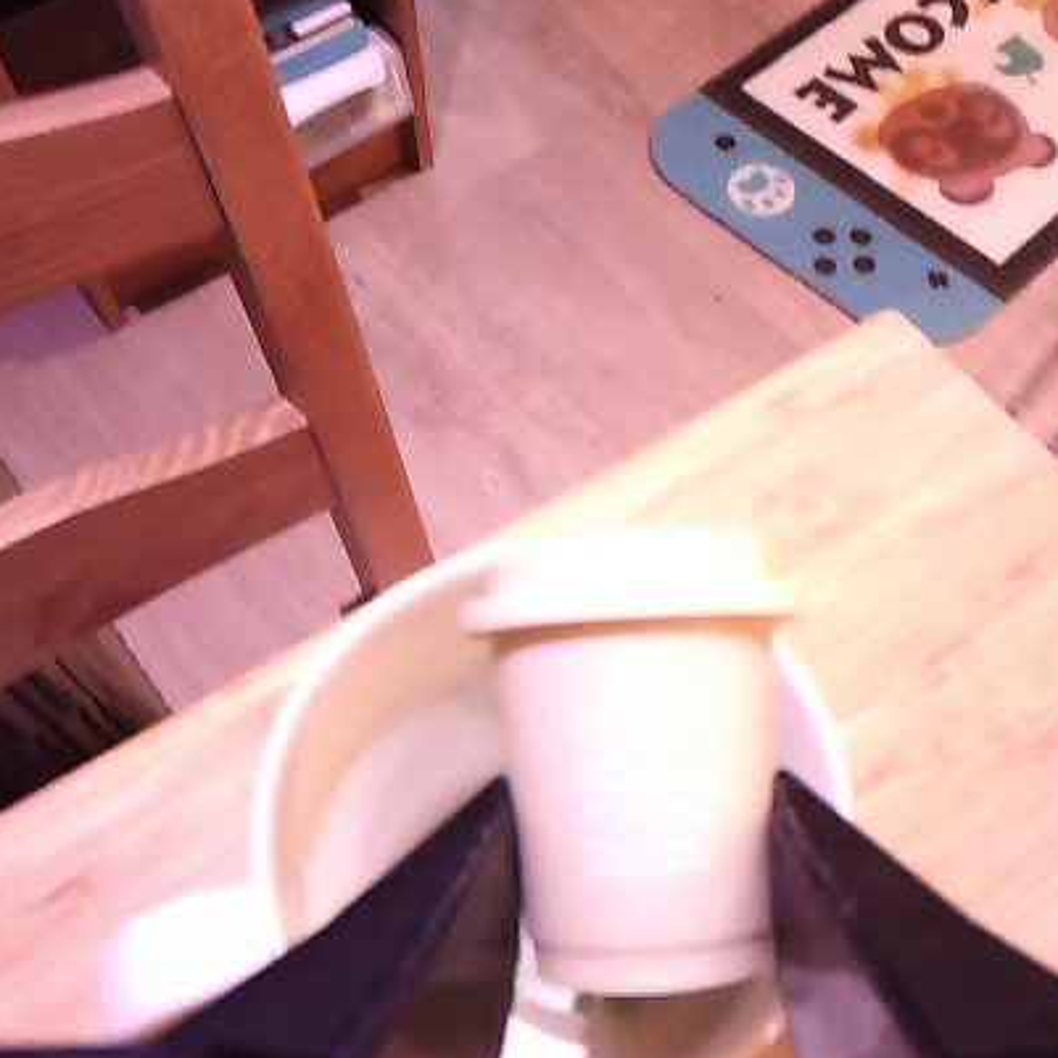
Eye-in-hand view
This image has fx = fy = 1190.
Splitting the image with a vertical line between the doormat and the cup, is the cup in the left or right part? left
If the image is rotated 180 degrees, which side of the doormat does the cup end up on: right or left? right
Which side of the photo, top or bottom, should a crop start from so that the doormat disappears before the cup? top
